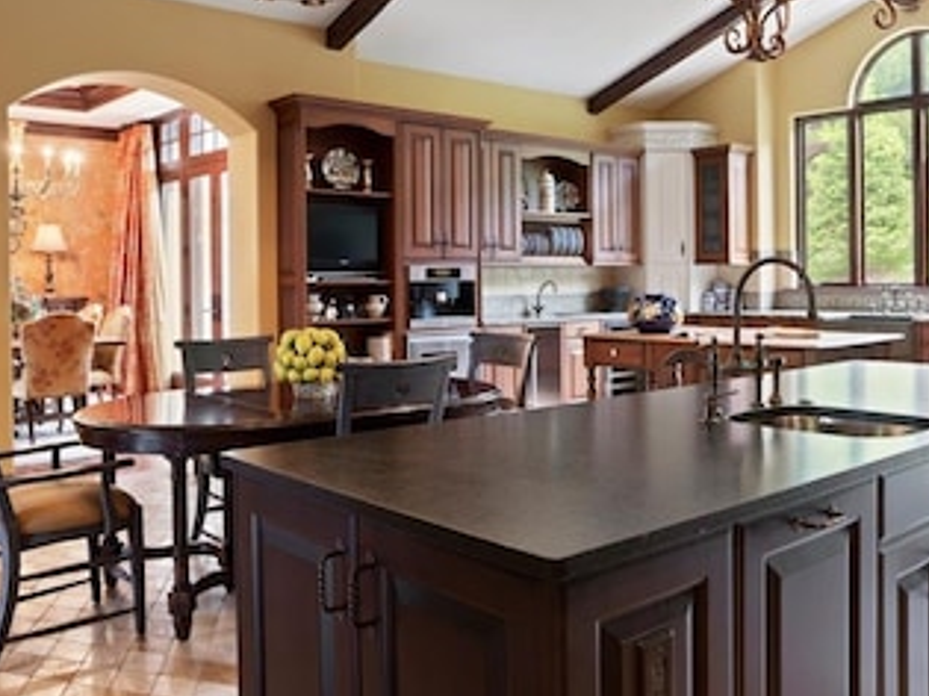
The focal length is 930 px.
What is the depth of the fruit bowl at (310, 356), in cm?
358.0
